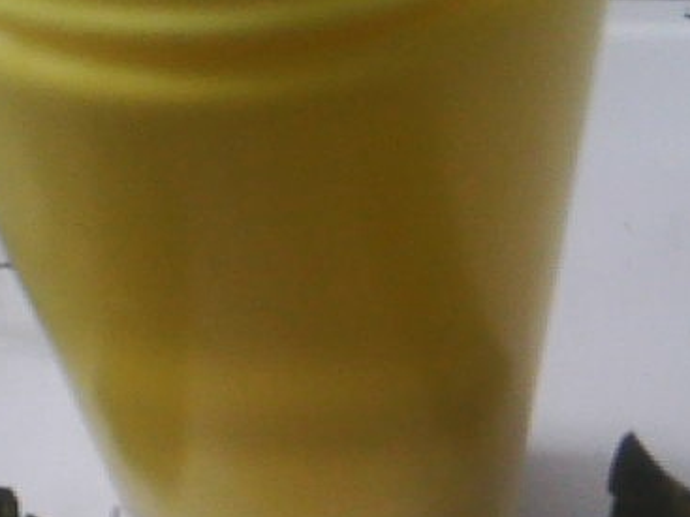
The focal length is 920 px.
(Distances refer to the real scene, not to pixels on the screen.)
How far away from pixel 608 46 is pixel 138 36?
0.870 ft

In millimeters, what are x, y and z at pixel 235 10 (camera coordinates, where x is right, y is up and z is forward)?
(-8, 17, 66)

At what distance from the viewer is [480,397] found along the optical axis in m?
0.107

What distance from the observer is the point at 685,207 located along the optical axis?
25.4 cm

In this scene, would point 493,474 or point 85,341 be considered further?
point 493,474

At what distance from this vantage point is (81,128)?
2.70 inches

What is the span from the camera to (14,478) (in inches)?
7.95

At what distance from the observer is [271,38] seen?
6.6 centimetres

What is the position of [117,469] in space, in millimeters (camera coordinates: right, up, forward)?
(-30, -28, 120)

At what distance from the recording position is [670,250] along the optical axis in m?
0.243

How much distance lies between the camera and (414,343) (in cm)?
9.1

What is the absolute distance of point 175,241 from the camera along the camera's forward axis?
0.244ft

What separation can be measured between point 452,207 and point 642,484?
37mm

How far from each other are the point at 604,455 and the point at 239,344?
0.459ft

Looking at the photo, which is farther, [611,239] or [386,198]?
[611,239]

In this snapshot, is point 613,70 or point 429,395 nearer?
point 429,395

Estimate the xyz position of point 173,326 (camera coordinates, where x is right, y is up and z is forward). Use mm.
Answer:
(-15, -6, 82)

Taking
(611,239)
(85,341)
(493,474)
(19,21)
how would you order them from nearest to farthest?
1. (19,21)
2. (85,341)
3. (493,474)
4. (611,239)

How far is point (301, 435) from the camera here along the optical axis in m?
0.094

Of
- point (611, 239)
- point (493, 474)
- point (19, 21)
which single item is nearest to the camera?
point (19, 21)

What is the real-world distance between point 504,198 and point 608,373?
140 millimetres

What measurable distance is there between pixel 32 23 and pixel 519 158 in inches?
1.75
